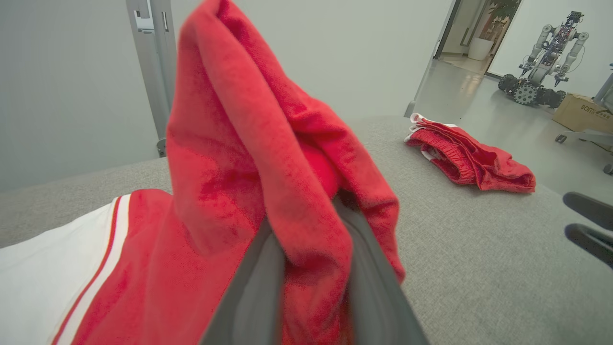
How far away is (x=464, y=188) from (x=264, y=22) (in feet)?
1.801

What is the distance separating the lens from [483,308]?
7.41 inches

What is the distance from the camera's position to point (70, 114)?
17.11 inches

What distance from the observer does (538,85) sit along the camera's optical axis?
237.9 cm

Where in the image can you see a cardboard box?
(582,112)

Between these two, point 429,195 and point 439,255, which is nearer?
point 439,255

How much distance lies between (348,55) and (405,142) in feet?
1.537

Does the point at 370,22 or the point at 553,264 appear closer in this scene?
the point at 553,264

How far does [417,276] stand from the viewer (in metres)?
0.201

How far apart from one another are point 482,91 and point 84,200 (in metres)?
3.355

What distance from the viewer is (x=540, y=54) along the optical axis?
239.4 centimetres

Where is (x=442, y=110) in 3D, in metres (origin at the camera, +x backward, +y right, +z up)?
(-1.949, 1.148, 0.460)

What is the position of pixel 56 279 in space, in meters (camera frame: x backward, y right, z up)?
(-0.155, -0.177, -0.081)

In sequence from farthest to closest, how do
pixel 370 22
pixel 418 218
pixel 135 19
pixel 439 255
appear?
pixel 370 22
pixel 135 19
pixel 418 218
pixel 439 255

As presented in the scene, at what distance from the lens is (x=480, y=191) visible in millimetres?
327

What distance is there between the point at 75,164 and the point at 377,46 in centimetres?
89.9

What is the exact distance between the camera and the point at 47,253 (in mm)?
169

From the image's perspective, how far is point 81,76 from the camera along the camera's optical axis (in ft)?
1.364
